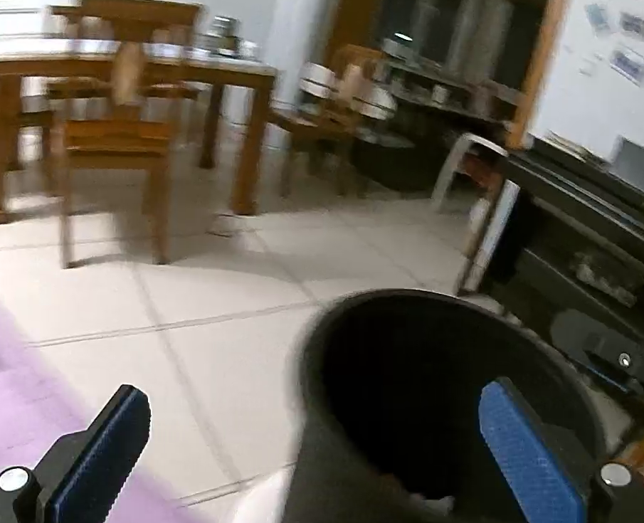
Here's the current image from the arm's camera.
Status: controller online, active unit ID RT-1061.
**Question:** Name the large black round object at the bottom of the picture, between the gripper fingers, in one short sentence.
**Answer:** It is an open black trash bin.

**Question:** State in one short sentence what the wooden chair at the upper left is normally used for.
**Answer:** It is normally used for sitting on.

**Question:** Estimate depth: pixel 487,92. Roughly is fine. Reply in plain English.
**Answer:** 14 ft.

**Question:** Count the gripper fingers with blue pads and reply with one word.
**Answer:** Two

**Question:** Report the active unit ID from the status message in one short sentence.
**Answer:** The active unit ID is RT-1061.

